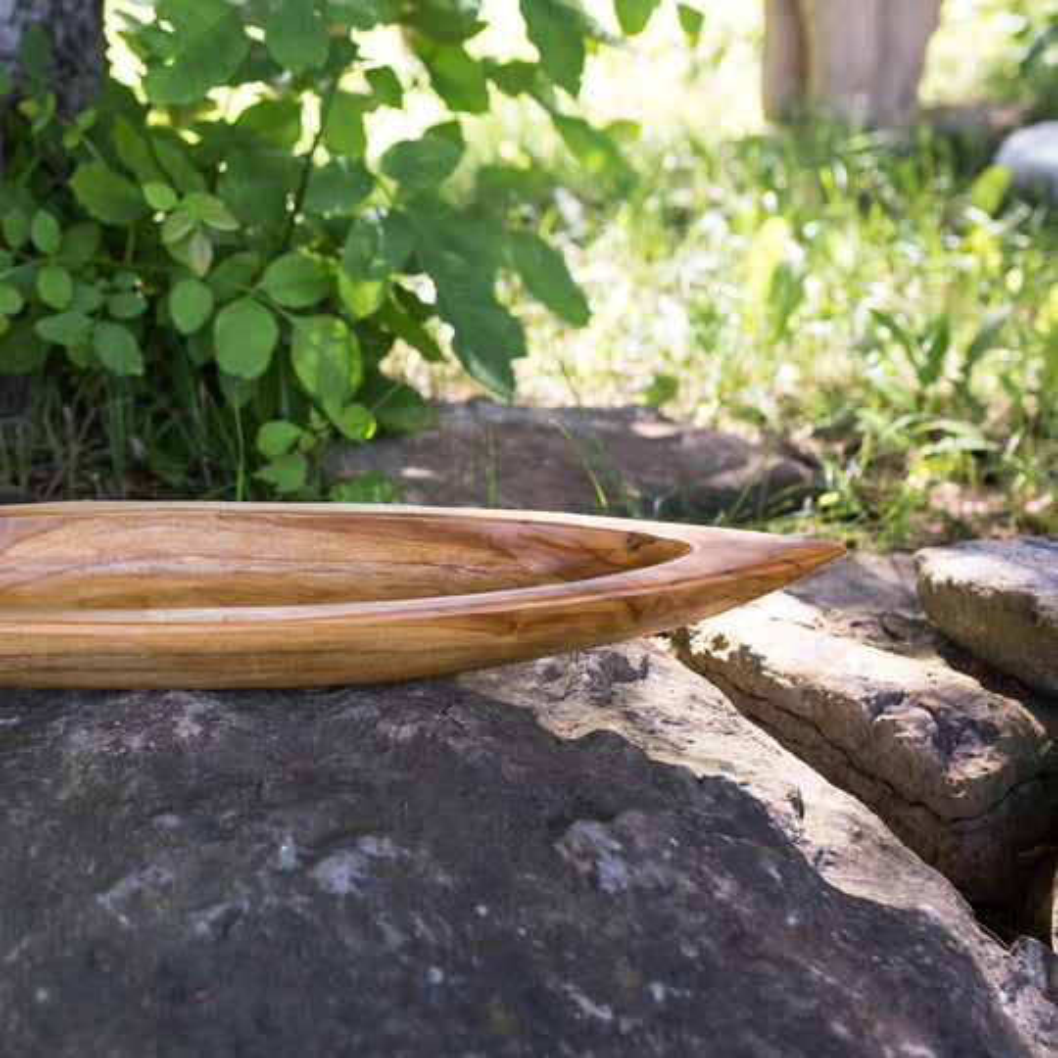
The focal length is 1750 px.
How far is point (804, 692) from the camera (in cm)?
111.3
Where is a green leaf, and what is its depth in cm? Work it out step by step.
Location: (475, 320)
Endpoints: (430, 243), (512, 392)
Size in the image = sqrt((512 - 430)**2 + (392 - 243)**2) = 170 px
True size ~ 11.6 cm
Depth = focal length * true size / size in the image = 1750 * 11.6 / 170 = 119.4 cm
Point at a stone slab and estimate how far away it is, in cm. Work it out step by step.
Location: (998, 604)
Endpoints: (943, 547), (1057, 702)
Size in the image = sqrt((1057 - 943)**2 + (702 - 547)**2) = 192 px
True size ~ 12.4 cm
Depth = focal length * true size / size in the image = 1750 * 12.4 / 192 = 113.0 cm
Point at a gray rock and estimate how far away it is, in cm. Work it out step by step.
Location: (580, 465)
Endpoints: (330, 453), (812, 477)
Size in the image = sqrt((812 - 330)**2 + (477 - 453)**2) = 483 px
True size ~ 40.2 cm
Depth = focal length * true size / size in the image = 1750 * 40.2 / 483 = 145.7 cm
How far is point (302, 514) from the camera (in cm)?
105.9
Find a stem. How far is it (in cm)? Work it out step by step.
Location: (308, 167)
Endpoints: (281, 255), (336, 77)
Size in the image = sqrt((336 - 281)**2 + (255 - 77)**2) = 186 px
True size ~ 12.8 cm
Depth = focal length * true size / size in the image = 1750 * 12.8 / 186 = 120.4 cm
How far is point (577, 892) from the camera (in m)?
0.89
